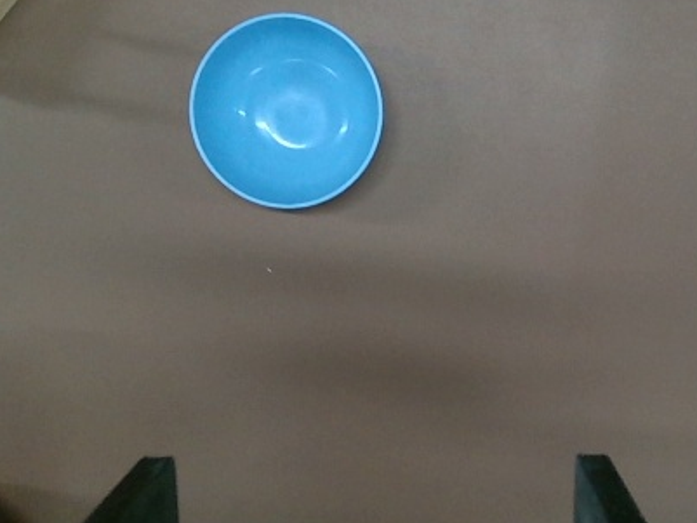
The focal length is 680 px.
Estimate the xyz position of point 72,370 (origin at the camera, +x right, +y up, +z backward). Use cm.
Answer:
(-22.0, -8.7, -57.3)

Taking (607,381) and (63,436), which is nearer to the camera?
(607,381)

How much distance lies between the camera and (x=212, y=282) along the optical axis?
548mm

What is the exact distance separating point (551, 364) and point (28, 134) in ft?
1.47

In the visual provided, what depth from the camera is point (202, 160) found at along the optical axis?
53.1 centimetres

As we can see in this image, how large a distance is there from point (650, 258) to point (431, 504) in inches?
10.57

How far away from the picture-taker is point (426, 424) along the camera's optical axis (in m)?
0.55

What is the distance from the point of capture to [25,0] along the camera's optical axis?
52.2 cm

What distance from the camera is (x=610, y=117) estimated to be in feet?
1.62

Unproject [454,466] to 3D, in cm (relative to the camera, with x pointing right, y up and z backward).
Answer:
(8.7, -16.7, -55.5)

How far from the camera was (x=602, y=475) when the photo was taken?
0.13 metres

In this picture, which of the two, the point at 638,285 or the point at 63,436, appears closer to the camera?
the point at 638,285

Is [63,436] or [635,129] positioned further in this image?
[63,436]

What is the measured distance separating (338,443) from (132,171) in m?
0.27

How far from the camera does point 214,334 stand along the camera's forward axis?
0.56m

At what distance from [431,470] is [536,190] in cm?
24.3

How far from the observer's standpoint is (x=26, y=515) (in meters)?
0.60
